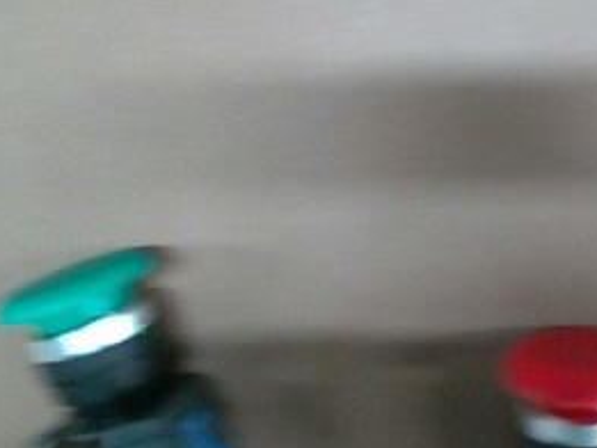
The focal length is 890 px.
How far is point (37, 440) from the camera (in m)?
0.249
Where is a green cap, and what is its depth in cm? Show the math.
Pixel: (92, 289)
Edge pixels: (3, 326), (160, 261)
Apparent size = √((160 - 3)² + (326 - 261)²) = 170 px
Actual size ≈ 4.1 cm
Depth = focal length × actual size / apparent size = 890 × 4.1 / 170 = 21.5 cm
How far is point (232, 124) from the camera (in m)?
0.235
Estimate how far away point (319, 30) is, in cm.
23.0
